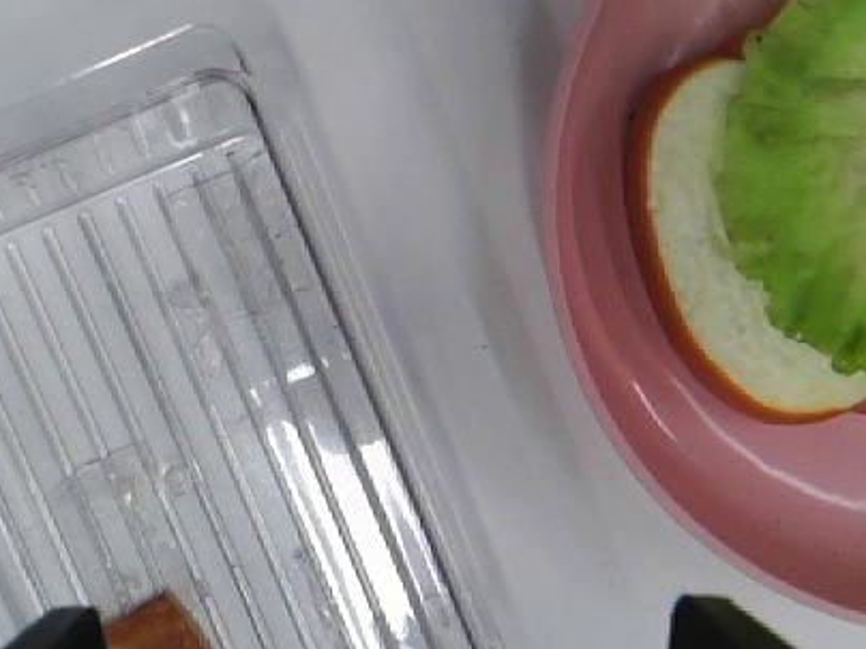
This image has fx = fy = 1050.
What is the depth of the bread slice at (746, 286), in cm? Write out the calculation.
True size ≈ 9.1 cm
Edges: (653, 88), (810, 419)
Size in pixels = √((810 - 653)² + (419 - 88)²) = 366 px
Distance = focal length × true size / size in pixels = 1050 × 9.1 / 366 = 26.1 cm
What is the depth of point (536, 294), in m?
0.286
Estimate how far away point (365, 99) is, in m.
0.282
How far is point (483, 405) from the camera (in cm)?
29.1
